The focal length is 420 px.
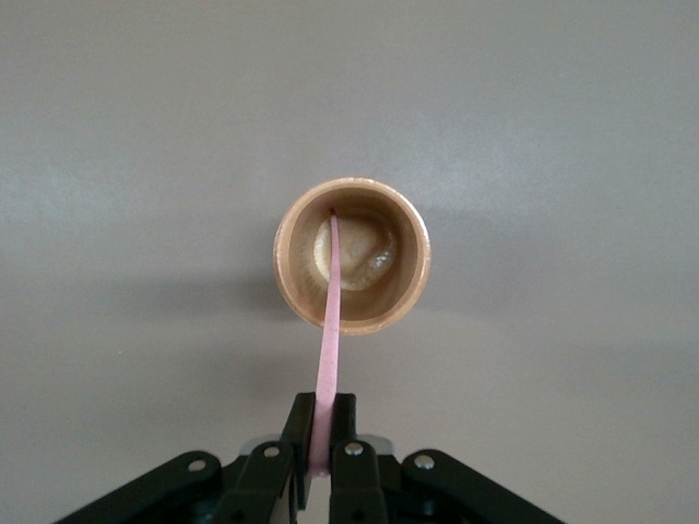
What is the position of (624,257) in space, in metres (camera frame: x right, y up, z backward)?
(0.217, 0.005, -0.335)

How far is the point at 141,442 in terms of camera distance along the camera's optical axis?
0.36m

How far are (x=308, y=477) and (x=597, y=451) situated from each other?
1.043ft

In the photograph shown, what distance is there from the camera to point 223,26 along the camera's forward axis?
1.084ft

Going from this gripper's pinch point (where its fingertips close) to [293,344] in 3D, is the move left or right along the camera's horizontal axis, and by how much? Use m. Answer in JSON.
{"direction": "left", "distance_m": 0.038}

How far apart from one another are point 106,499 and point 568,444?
0.36 metres

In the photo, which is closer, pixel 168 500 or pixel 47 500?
pixel 168 500

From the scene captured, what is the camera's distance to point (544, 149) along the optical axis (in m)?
0.33

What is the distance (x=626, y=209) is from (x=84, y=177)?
1.434ft

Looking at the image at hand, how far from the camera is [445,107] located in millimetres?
330

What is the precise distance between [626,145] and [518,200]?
9.4cm

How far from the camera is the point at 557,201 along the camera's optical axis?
333mm

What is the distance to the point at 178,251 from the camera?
345 mm

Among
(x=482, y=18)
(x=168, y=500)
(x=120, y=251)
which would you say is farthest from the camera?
(x=120, y=251)

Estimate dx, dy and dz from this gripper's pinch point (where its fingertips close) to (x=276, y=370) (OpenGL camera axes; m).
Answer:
(-0.052, -0.029, -0.187)

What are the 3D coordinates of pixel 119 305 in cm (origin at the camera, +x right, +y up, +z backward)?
(-19.4, -3.5, -35.0)

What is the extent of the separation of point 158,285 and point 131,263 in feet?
0.10

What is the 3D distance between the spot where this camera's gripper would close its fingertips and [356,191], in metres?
0.12

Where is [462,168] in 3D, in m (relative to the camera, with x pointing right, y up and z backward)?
(0.087, 0.075, -0.333)

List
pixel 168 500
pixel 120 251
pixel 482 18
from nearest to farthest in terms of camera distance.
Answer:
pixel 168 500
pixel 482 18
pixel 120 251

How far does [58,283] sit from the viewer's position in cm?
35.0

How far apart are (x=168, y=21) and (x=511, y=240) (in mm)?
323

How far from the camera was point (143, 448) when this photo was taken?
35.9 cm

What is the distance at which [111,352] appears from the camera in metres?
0.35

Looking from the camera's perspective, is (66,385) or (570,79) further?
(66,385)

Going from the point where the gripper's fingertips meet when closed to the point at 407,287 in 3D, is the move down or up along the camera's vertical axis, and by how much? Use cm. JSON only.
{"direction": "up", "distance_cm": 4.7}
